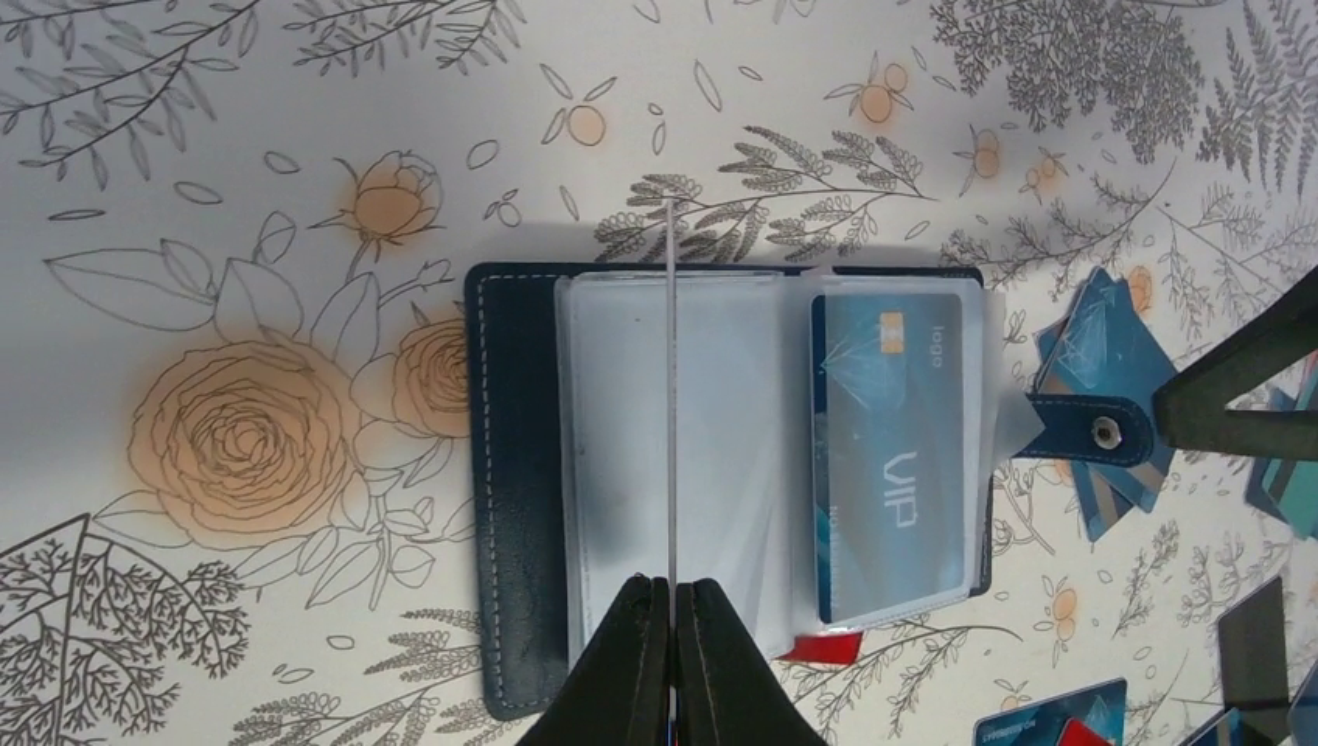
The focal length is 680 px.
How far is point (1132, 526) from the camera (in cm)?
25.9
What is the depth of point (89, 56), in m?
0.117
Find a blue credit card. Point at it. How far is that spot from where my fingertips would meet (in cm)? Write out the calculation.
Where the fingertips would meet: pixel (674, 614), depth ≈ 9.5 cm
Blue credit card: pixel (885, 334), depth ≈ 17.9 cm
Ahead = object depth − fingertip depth = 17.9 − 9.5 = 8.4 cm
Right of the fingertips ≈ 5.8 cm
Down from the fingertips ≈ -4.4 cm
Total distance = √(ahead² + right² + down²) = √(8.4² + 5.8² + (-4.4)²) = 11.1 cm
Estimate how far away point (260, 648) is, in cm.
13.5
